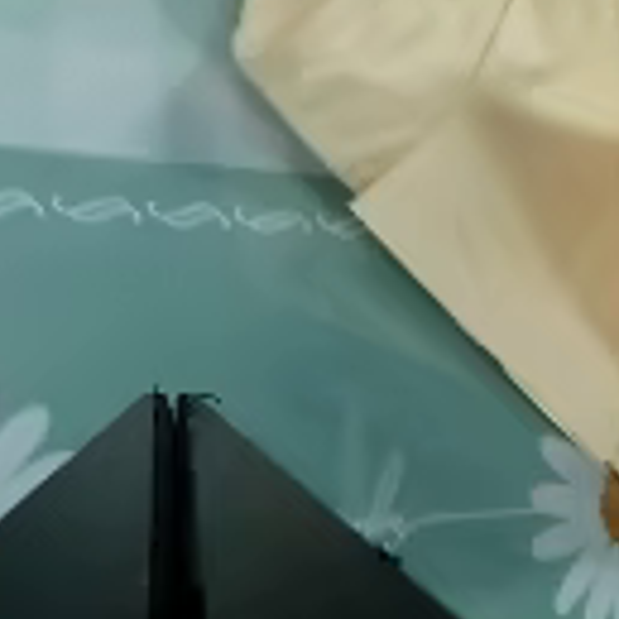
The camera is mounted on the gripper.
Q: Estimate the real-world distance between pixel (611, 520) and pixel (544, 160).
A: 15.9 centimeters
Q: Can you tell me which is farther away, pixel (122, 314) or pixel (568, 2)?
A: Pixel (568, 2) is the more distant one.
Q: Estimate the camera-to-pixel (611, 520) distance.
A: Maybe 50.5 centimeters.
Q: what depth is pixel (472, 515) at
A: Roughly 46.0 centimeters.
